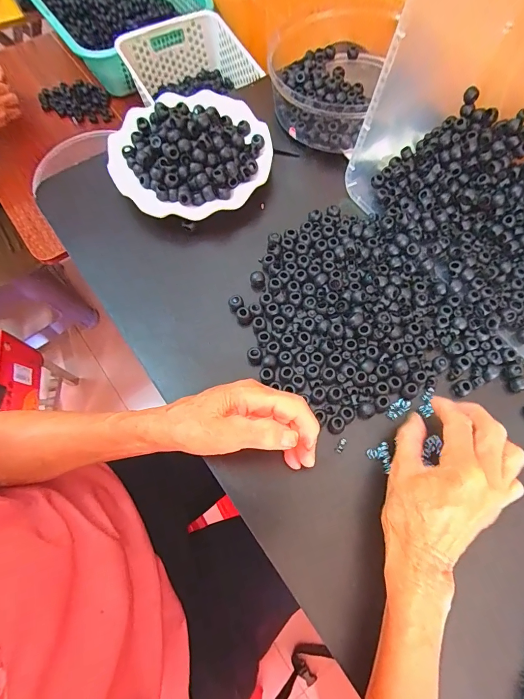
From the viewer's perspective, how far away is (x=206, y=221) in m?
0.423

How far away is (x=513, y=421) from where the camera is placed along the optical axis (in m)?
0.337

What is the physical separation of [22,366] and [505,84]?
1.053 meters

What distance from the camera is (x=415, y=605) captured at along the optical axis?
21.8cm

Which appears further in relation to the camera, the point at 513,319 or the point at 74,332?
the point at 74,332

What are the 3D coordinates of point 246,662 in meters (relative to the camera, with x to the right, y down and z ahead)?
(-0.017, 0.367, 0.396)

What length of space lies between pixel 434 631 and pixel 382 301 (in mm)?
276

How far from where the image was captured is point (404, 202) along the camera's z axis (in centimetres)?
40.3

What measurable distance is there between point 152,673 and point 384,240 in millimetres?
469

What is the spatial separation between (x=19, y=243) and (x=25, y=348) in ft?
0.793

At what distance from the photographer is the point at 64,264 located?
4.855ft

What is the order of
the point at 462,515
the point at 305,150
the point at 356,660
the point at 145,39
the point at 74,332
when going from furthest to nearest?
1. the point at 74,332
2. the point at 145,39
3. the point at 305,150
4. the point at 356,660
5. the point at 462,515

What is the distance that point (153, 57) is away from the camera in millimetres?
815

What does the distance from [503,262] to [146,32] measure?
82.8 cm

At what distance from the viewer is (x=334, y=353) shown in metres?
0.347

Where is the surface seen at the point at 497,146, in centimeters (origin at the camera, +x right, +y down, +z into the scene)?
(25.3, -21.4, 37.8)

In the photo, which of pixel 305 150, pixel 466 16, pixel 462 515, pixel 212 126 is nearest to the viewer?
pixel 462 515

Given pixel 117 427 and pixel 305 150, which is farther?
pixel 305 150

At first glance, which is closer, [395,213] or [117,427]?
[117,427]

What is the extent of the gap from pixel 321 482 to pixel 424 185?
1.138 ft

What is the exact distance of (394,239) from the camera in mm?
394

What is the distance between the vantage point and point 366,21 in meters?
0.517

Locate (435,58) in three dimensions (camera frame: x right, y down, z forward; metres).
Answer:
(0.174, -0.286, 0.362)
